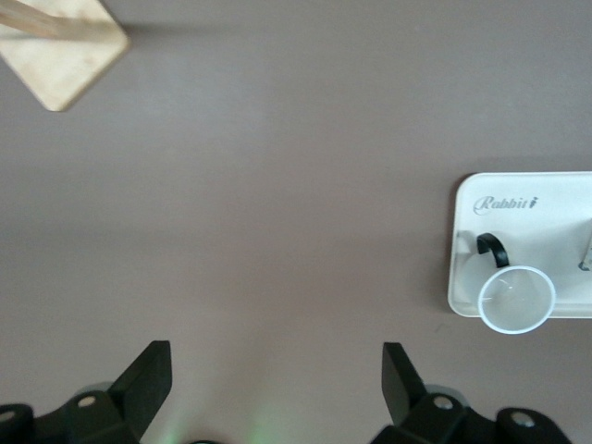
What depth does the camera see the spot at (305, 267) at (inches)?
22.0 inches

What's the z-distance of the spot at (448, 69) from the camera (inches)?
18.8 inches

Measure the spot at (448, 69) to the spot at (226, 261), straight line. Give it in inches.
16.6 inches

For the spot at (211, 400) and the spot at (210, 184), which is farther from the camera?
the spot at (211, 400)

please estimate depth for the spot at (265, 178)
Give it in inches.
20.9 inches

